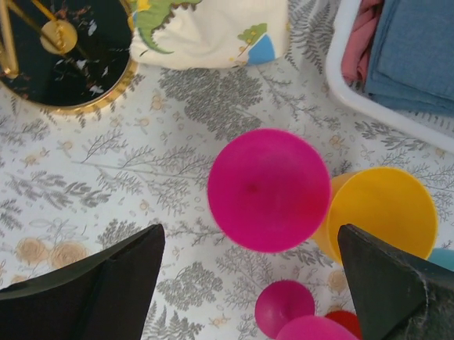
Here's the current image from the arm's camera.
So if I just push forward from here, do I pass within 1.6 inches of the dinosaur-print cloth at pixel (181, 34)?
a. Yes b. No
b.
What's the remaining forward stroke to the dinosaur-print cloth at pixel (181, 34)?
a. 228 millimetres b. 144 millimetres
a.
